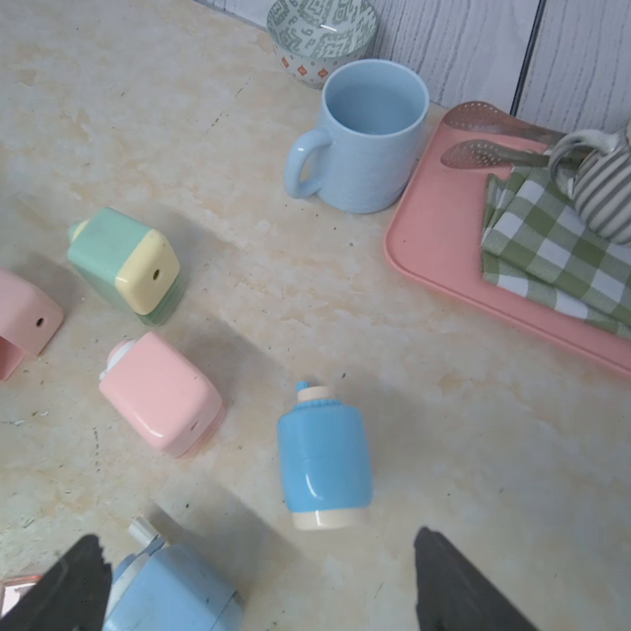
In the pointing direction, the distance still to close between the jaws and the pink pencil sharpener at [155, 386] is 14.4 centimeters.
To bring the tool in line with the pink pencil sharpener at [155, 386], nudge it left.
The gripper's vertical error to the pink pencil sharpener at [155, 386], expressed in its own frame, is 5.8 centimeters down.
